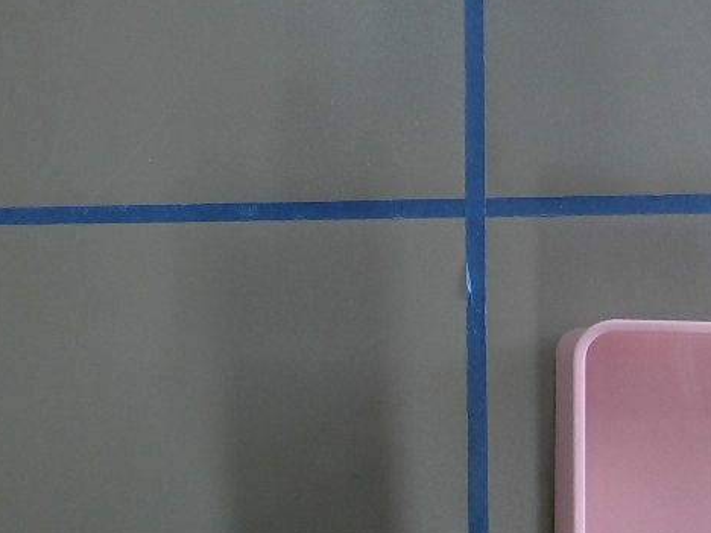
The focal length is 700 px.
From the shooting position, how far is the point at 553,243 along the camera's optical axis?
36.1 centimetres

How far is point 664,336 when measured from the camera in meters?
0.35

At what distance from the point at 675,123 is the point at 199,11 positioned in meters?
0.26

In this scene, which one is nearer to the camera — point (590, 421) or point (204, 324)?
point (590, 421)

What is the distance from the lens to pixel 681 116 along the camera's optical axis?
0.35 metres

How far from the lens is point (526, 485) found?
36.0 cm

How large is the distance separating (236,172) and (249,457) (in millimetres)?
154

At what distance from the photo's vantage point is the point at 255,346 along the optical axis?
0.38m

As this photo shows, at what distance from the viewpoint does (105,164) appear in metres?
0.39

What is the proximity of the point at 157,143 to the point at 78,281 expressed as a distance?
8.9 cm

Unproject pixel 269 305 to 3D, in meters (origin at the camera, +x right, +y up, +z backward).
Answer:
(-0.046, -0.021, -0.379)

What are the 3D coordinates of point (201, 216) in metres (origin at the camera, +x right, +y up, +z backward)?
(-0.085, 0.028, -0.385)

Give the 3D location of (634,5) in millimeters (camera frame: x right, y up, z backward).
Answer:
(144, 135, -358)

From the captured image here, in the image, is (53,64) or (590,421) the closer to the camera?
(590,421)

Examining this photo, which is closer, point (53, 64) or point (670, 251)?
point (670, 251)

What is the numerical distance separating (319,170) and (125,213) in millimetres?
112

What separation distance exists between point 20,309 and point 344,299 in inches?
7.26

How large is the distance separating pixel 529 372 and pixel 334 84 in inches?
7.23

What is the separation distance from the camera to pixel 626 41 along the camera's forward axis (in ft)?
1.17

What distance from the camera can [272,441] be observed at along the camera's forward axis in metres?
0.38

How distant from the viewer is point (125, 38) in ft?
1.29
